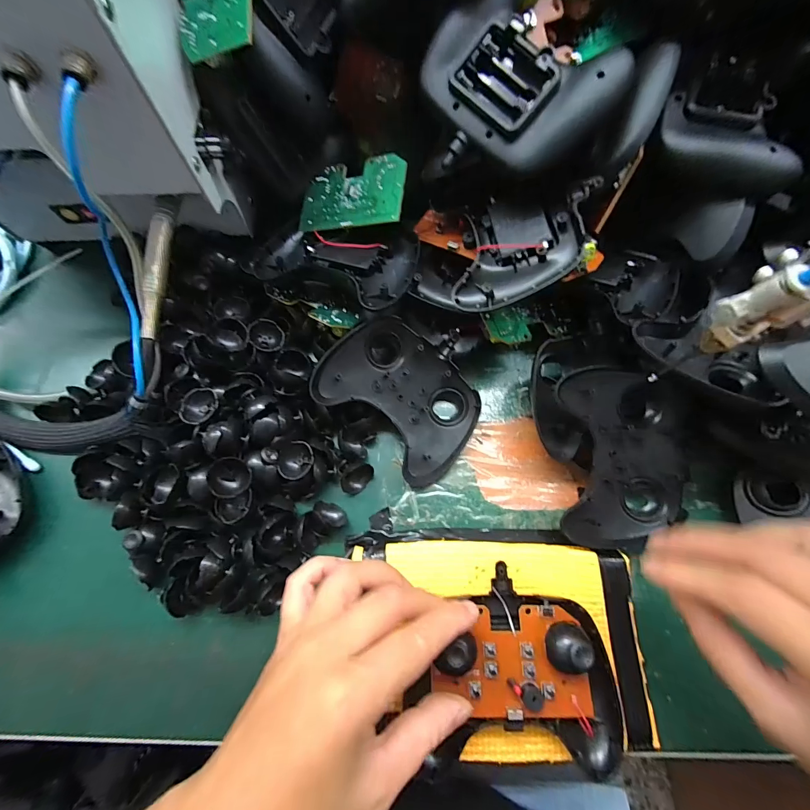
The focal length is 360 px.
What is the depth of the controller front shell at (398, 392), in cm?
28.5
